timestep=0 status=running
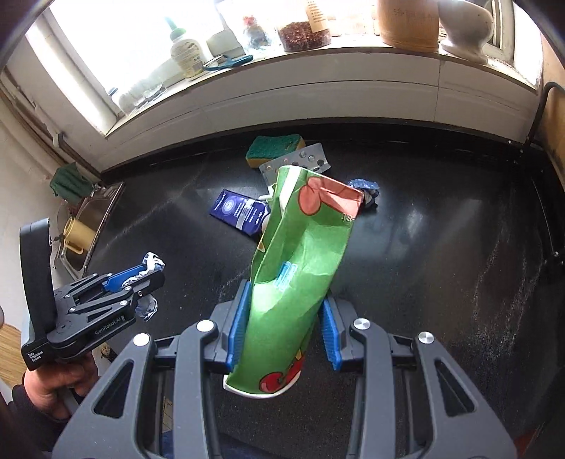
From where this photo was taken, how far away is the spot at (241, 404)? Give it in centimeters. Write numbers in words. Twenty-one centimetres.
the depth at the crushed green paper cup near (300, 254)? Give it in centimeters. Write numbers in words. Ten centimetres.
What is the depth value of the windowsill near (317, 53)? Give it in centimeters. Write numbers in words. Twenty-four centimetres.
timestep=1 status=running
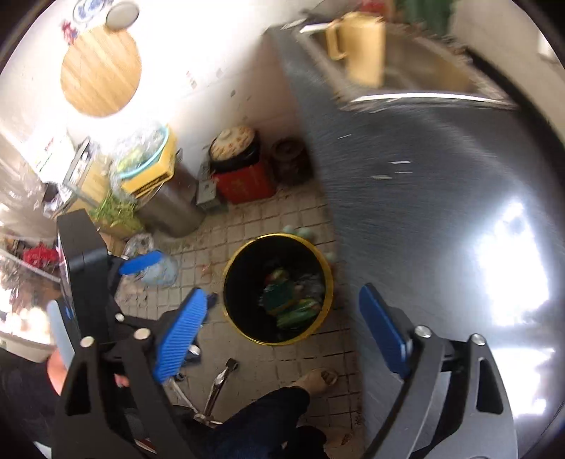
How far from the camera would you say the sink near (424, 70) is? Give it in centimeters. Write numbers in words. Thirty-six centimetres.
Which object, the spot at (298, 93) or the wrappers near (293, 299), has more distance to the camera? The wrappers near (293, 299).
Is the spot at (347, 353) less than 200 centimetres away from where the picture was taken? Yes.
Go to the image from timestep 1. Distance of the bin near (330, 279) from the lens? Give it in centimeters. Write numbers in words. Forty-three centimetres.
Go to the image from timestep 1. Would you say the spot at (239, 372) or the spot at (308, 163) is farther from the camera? The spot at (308, 163).
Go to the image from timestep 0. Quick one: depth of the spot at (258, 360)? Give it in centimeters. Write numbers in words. Nine centimetres.
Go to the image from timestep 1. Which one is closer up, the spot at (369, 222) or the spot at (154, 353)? The spot at (154, 353).
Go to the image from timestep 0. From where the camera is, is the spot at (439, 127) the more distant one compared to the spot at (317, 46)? Yes.
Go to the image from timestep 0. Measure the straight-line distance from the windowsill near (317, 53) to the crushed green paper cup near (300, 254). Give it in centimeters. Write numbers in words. Thirty-one centimetres.
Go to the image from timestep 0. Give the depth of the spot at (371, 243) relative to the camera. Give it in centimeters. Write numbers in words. Twenty-six centimetres.
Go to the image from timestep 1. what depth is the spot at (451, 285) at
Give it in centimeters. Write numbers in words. Fourteen centimetres.
